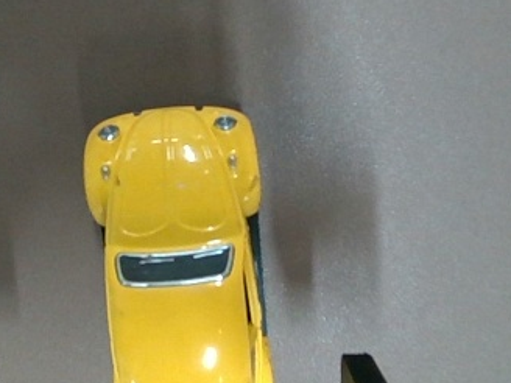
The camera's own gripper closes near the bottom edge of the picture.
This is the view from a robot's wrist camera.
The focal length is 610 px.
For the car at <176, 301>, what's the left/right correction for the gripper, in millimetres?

2 millimetres right

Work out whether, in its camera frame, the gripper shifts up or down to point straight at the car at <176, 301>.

up

